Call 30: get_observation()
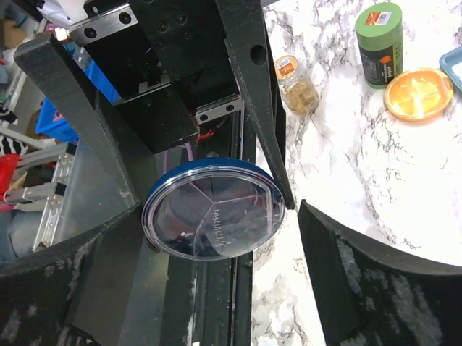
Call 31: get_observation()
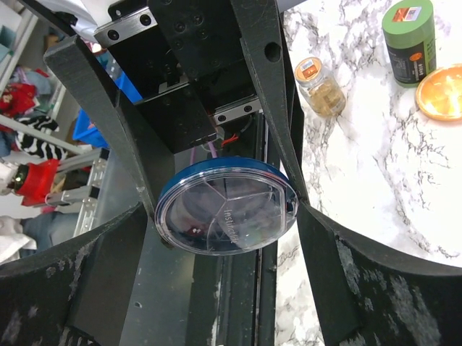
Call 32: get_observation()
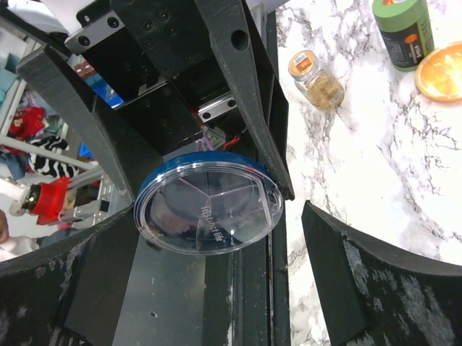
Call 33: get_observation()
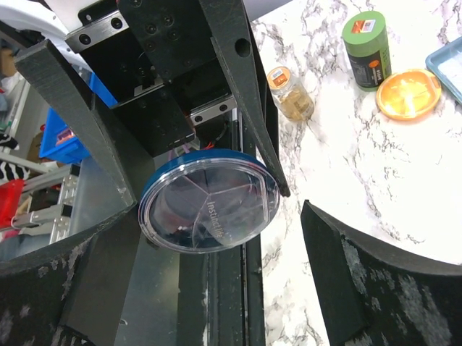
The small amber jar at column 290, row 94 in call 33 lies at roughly 41.3 cm from the camera.
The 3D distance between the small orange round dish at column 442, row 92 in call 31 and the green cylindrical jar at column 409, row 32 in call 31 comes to 9.9 cm.
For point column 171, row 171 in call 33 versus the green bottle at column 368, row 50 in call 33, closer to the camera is point column 171, row 171 in call 33.
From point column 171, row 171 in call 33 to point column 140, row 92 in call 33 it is 7.8 cm.
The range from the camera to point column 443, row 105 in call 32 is 33.7 cm.
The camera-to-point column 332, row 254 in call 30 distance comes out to 10.2 cm.
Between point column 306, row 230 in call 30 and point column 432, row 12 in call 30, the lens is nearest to point column 306, row 230 in call 30.
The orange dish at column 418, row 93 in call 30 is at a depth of 36.9 cm.
